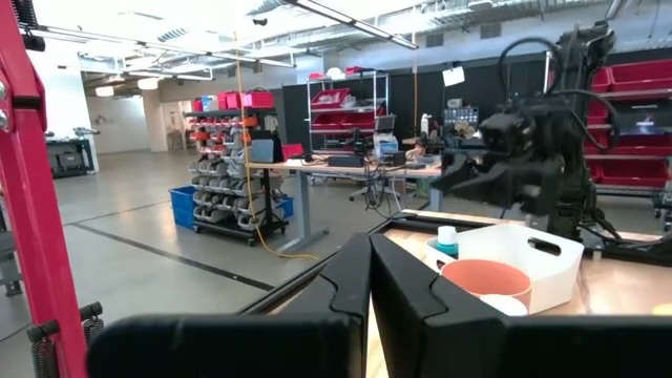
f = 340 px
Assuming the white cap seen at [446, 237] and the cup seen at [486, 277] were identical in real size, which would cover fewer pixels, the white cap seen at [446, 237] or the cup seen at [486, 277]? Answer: the white cap
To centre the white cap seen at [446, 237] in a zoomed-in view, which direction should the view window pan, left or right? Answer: right
